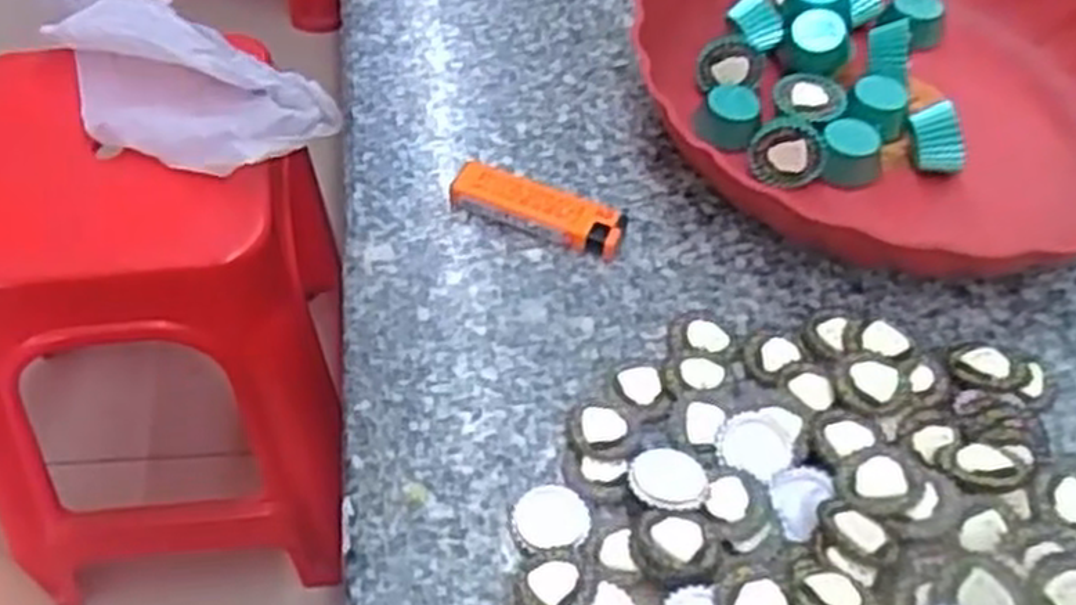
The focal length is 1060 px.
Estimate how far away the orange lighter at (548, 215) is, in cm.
48.8
